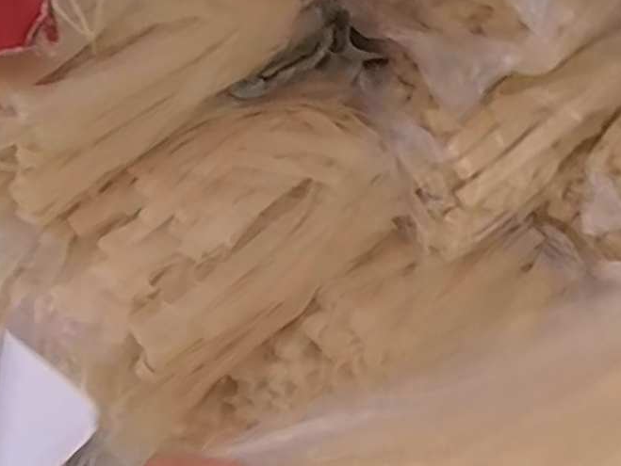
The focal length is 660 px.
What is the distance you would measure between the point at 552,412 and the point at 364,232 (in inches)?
9.39

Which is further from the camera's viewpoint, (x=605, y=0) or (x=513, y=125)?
(x=513, y=125)

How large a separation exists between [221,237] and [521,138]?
1.060 feet

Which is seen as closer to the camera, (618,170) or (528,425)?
(528,425)

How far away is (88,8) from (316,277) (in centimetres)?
28.4

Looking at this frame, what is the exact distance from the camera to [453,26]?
604mm

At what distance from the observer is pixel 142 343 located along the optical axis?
48.8cm

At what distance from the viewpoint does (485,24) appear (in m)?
0.59

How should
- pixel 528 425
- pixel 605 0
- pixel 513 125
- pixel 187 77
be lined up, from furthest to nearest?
1. pixel 513 125
2. pixel 605 0
3. pixel 187 77
4. pixel 528 425

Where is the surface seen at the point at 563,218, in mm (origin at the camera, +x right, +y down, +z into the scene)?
(265, -15, 689)

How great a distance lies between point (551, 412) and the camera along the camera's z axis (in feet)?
1.50

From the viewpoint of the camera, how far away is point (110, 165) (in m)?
0.51

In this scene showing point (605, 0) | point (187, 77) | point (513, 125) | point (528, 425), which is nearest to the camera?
point (528, 425)

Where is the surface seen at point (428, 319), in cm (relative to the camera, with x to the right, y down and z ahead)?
(11.2, 8.3, 62.9)

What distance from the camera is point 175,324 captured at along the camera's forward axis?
0.49 meters

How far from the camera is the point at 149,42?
509 millimetres

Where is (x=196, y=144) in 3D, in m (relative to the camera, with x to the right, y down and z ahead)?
(-0.096, -0.075, 0.555)

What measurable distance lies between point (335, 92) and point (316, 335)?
24.5cm

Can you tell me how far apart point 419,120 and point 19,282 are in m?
0.41

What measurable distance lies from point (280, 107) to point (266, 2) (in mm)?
92

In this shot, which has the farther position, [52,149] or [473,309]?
[473,309]

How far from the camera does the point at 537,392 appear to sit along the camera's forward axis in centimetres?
47.5

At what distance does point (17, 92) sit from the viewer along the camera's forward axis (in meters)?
0.45
